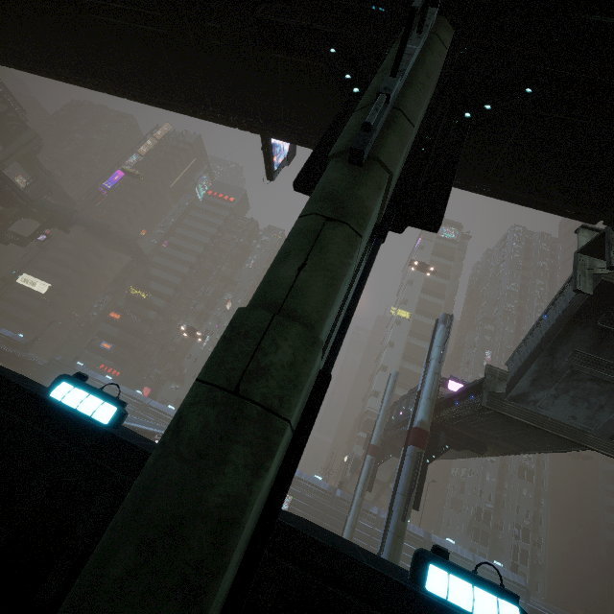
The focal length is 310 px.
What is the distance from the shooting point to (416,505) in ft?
55.3

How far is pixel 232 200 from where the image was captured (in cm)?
7681

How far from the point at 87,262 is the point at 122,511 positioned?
291 ft

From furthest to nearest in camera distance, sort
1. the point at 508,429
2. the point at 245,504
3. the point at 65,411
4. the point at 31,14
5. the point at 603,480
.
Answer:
the point at 603,480
the point at 508,429
the point at 31,14
the point at 65,411
the point at 245,504

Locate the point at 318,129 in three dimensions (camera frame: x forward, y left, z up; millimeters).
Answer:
(9141, -357, 5299)

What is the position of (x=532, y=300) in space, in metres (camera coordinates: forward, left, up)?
(68.88, -50.69, 1.40)

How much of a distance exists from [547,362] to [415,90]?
474 inches

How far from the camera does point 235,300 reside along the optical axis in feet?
221

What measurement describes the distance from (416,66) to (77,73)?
43.0ft

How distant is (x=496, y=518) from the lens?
169 feet

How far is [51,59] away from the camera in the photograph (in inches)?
432

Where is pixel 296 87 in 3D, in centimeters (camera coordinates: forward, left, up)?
(840, 28, 600)

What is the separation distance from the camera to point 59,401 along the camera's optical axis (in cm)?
473

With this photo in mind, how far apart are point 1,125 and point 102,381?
1840 inches

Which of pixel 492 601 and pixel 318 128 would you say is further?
pixel 318 128

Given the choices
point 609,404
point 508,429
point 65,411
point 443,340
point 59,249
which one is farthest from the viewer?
point 59,249

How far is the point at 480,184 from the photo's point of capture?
28.3 ft

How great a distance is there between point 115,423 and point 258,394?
12.4 feet

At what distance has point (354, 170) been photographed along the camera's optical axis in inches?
125

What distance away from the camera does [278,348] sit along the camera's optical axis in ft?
7.23

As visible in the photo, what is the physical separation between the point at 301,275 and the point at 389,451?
107ft

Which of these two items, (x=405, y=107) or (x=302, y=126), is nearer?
(x=405, y=107)

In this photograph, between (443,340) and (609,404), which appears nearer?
(609,404)
